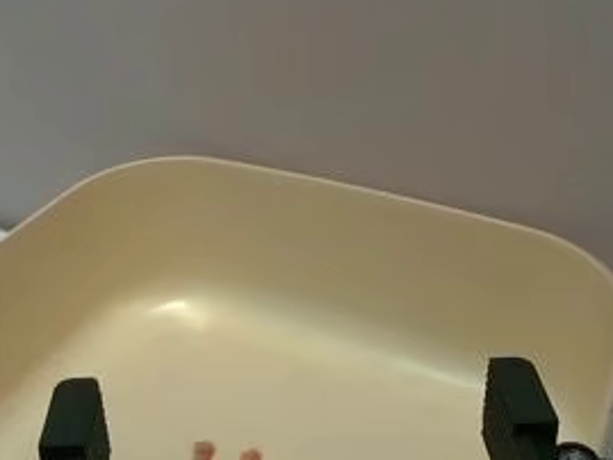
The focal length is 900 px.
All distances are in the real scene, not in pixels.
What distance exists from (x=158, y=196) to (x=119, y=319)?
0.207ft

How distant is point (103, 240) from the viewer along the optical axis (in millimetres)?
409

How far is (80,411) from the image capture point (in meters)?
0.167

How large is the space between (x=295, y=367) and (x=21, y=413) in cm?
12.0

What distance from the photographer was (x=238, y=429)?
378 mm

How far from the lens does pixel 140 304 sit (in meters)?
0.431

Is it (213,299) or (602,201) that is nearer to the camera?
(602,201)

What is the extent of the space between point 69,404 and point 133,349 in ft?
0.824

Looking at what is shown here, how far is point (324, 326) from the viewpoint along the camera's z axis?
41.1cm

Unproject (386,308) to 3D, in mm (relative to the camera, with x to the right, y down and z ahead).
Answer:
(35, 34, 397)

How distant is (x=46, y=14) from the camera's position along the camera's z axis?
0.405 meters

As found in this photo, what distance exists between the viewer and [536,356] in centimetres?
36.6

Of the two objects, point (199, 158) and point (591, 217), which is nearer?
point (591, 217)

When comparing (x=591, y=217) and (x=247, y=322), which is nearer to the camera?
(x=591, y=217)

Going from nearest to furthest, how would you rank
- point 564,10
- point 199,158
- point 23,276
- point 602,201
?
point 564,10 → point 602,201 → point 23,276 → point 199,158

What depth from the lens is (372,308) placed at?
400mm

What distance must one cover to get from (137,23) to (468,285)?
180 mm

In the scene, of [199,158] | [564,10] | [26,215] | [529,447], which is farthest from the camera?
[26,215]

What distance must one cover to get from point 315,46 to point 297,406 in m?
0.151

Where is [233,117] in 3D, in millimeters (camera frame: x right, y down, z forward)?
(-32, -50, 395)

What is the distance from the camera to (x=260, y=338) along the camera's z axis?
416 millimetres

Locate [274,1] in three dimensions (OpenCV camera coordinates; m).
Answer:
(-0.013, -0.090, 0.352)

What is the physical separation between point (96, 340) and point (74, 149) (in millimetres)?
101
